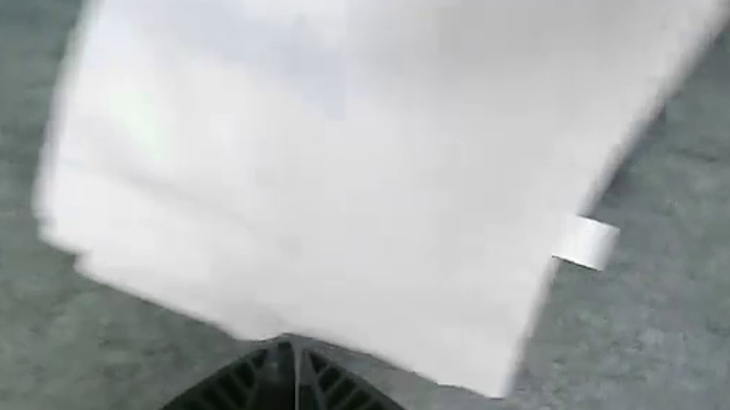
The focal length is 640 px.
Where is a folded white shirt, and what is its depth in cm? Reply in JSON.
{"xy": [352, 131], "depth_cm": 19.7}
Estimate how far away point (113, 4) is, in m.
0.19
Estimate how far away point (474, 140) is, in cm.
19.9
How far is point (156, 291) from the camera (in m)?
0.20
